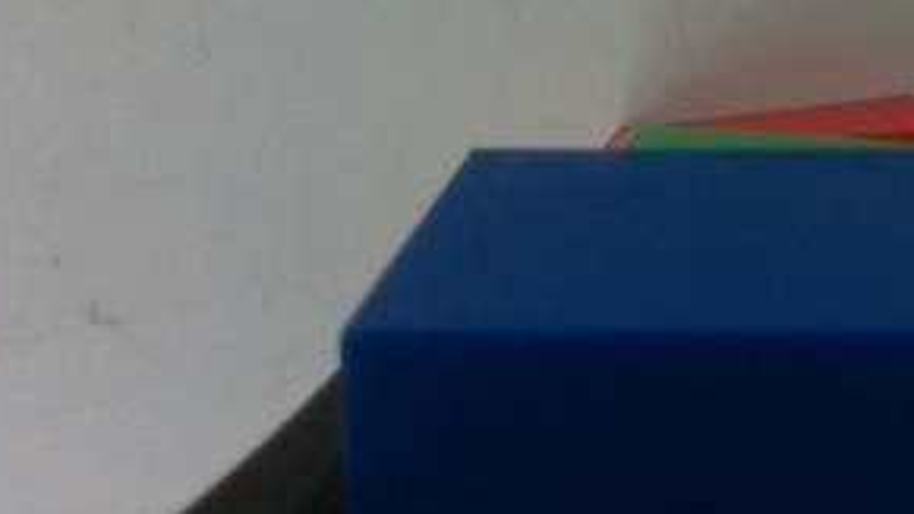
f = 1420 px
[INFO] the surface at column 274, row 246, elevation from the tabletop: 0.0 inches
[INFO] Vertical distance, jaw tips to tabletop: 5.0 inches
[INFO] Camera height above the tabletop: 9.5 inches
